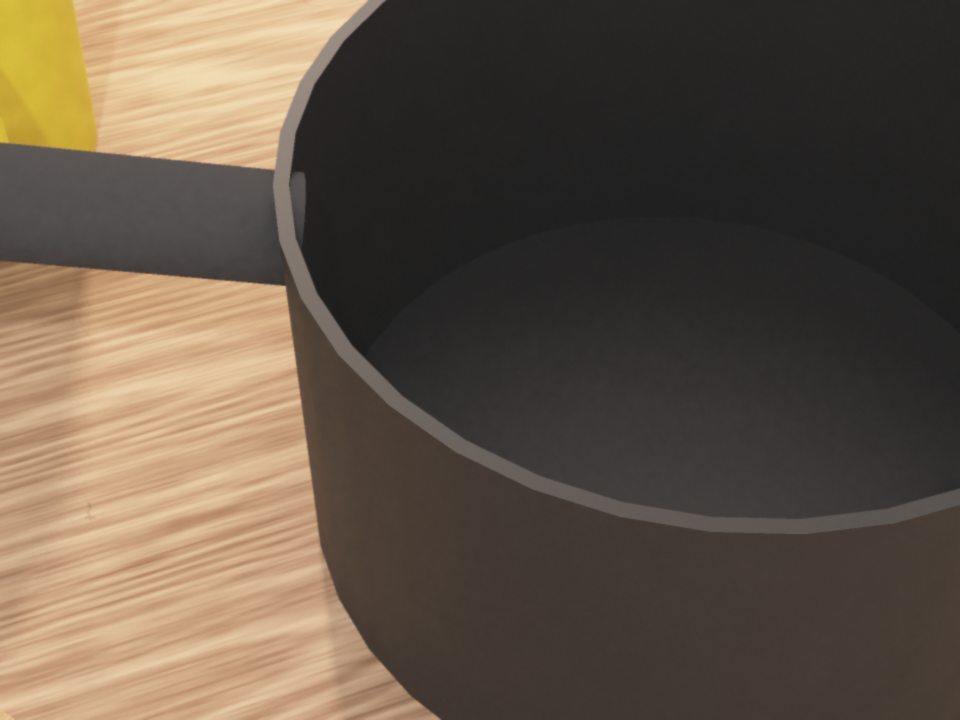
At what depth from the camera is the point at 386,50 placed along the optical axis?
40.9cm

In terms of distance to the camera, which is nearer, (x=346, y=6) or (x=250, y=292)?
(x=250, y=292)

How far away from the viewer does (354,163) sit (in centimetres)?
41.6

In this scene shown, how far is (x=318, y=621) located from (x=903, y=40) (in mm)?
179

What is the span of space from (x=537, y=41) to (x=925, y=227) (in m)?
0.101

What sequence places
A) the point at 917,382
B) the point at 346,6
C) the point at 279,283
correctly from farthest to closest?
the point at 346,6
the point at 917,382
the point at 279,283

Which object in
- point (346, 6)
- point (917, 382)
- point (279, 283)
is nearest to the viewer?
point (279, 283)

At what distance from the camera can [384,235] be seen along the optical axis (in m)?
0.443

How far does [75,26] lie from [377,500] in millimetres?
184

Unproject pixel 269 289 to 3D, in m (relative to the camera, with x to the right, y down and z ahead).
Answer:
(-0.051, -0.017, 0.477)

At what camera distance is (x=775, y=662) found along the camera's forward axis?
1.124 feet

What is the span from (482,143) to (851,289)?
0.319 feet

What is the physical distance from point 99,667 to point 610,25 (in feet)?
0.592

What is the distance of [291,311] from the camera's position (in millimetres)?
364

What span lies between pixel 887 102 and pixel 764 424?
0.256 feet

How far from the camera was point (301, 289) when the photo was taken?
0.346 meters

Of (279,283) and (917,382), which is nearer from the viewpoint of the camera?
(279,283)

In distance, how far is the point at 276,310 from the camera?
1.548ft

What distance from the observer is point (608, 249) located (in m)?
0.481

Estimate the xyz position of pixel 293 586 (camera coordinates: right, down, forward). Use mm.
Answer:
(-40, 49, 419)

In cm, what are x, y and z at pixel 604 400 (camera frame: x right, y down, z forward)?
(2.9, 0.9, 44.9)

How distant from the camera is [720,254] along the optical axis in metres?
0.480

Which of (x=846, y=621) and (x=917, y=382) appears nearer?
(x=846, y=621)
